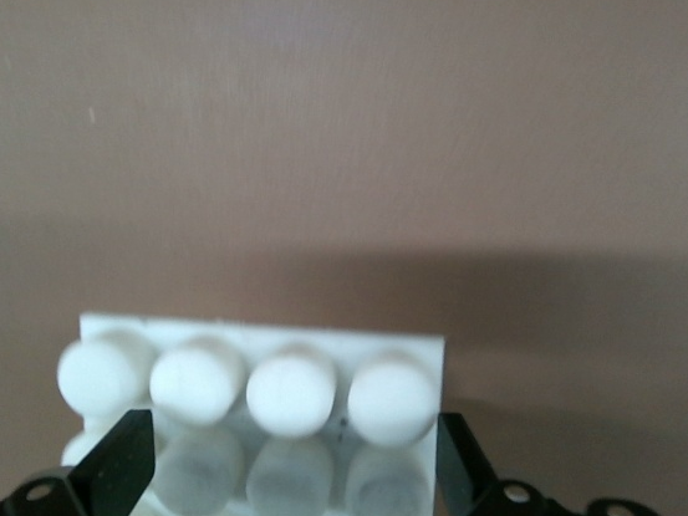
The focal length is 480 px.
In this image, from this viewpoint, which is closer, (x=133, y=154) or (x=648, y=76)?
(x=648, y=76)

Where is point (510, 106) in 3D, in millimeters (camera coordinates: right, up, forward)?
(52, 47, 150)

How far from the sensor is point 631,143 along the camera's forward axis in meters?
0.147

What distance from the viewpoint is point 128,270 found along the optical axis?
6.70 inches

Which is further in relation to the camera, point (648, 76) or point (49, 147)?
point (49, 147)

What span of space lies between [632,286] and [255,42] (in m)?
0.144

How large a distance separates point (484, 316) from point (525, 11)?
96mm

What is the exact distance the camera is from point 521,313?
158 mm

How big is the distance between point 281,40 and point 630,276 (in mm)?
134

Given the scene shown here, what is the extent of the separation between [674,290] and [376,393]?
0.100 metres

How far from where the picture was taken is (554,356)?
0.158 metres

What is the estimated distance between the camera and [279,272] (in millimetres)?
165

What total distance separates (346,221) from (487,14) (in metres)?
0.078

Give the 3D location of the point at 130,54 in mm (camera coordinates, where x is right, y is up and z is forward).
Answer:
(-73, 70, 160)

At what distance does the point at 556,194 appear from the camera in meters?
0.151

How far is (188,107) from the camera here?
0.160m

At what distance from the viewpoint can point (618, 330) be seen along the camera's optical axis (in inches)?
6.11

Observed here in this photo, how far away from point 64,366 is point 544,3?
0.595ft

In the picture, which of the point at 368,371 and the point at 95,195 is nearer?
the point at 368,371

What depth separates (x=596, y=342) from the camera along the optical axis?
156 mm

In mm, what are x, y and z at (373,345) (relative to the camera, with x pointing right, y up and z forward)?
(9, -26, 147)
